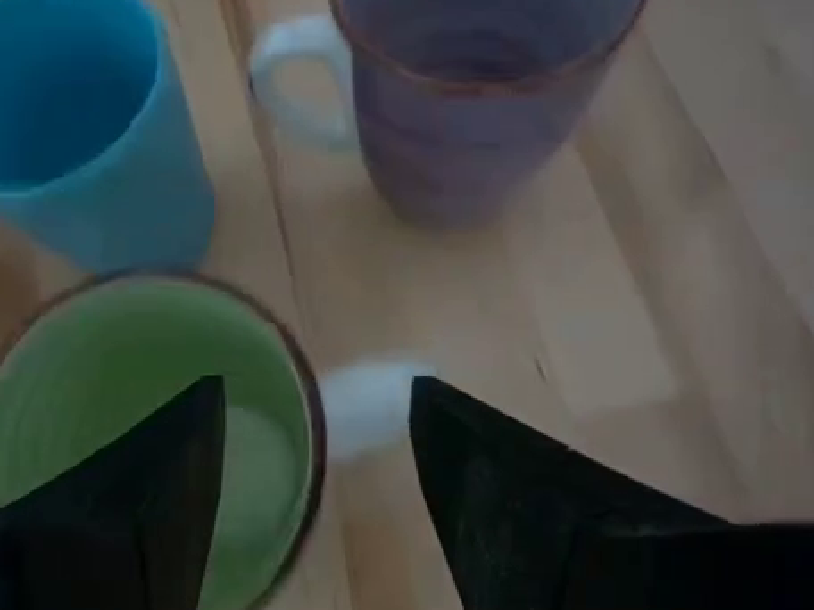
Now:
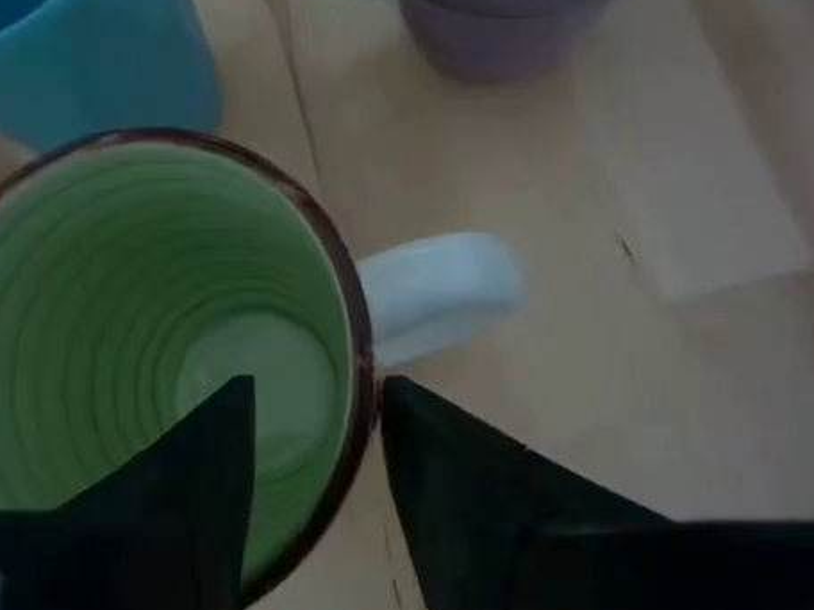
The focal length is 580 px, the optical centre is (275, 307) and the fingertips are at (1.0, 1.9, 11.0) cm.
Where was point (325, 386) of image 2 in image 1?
[288, 465]
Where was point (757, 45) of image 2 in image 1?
[639, 216]
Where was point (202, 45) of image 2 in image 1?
[206, 181]
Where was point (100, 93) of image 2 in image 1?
[125, 223]
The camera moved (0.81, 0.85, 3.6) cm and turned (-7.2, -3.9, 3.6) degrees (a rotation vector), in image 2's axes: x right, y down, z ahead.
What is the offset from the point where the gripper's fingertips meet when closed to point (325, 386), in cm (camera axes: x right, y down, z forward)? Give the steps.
Match in image 1: (288, 465)
Lens distortion: small
Corrected for the turn = (288, 465) rotated by (7.2, 3.9, -3.6) degrees = (334, 387)
Shift in x = 334 - 325 = 9 px, too small to triangulate
Depth by eye ≈ 16.3 cm
Right of the camera = (x - centre x) × depth / focal length = (325 - 275) × 16.3 / 580 = 1.4 cm
Down from the camera = (y - centre y) × depth / focal length = (386 - 307) × 16.3 / 580 = 2.2 cm
From the fingertips = (right, down, depth) - fingertips = (1.4, 2.2, 16.3) - (1.0, 1.9, 11.0) = (0.4, 0.3, 5.3) cm
Between the fingers? no
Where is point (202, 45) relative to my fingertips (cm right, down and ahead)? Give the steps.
Match in image 1: (206, 181)
Lens distortion: small
Corrected for the turn = (206, 181) rotated by (7.2, 3.9, -3.6) degrees = (234, 107)
Shift in y = 107 - 45 = 62 px
Pixels from centre = 107 - 307 = -200 px
Depth = (focal length × move down - pixels from centre × move ahead) / shift = (580 × 0.85 - (-200) × 3.6) / 62 = (493 - (-720)) / 62 = 1213 / 62 = 19.6 cm
Right of the camera = (x - centre x) × depth / focal length = (202 - 275) × 19.6 / 580 = -2.5 cm
Down from the camera = (y - centre y) × depth / focal length = (45 - 307) × 19.6 / 580 = -8.9 cm
From the fingertips = (right, down, depth) - fingertips = (-2.5, -8.9, 19.6) - (1.0, 1.9, 11.0) = (-3.5, -10.8, 8.6) cm
Between the fingers? no
